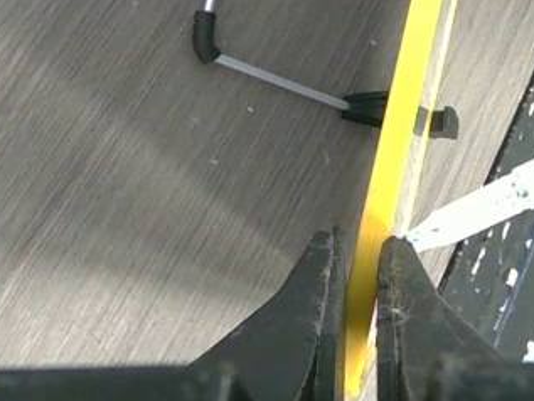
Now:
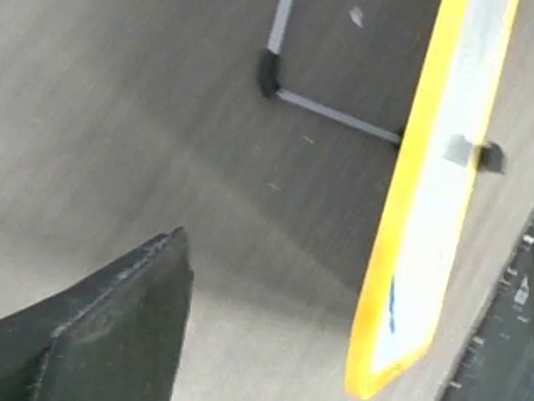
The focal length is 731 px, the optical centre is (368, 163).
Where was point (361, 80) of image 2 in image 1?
[303, 42]
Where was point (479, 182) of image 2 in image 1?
[431, 148]
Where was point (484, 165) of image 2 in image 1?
[437, 130]
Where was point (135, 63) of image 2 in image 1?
[48, 24]
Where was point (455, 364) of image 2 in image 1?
hidden
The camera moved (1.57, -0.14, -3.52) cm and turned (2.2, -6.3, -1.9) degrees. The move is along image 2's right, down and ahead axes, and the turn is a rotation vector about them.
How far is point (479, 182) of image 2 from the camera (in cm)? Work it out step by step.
Same point in image 1: (431, 148)
Lens distortion: small
With the camera's turn undone = (431, 148) rotated by (-2.2, 6.3, 1.9) degrees = (513, 180)
Parallax in x = 513 − 479 = 34 px
Pixels from centre = 513 − 368 = 145 px
Depth = (focal length × move right − pixels from centre × move ahead) / parallax = (731 × 1.57 − 145 × (-3.52)) / 34 = (1147.67 − (-510.4)) / 34 = 1658.07 / 34 = 48.8 cm
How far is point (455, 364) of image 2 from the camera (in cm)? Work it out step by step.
Same point in image 1: hidden, so can't triangulate
Depth by eye ≈ 47.7 cm
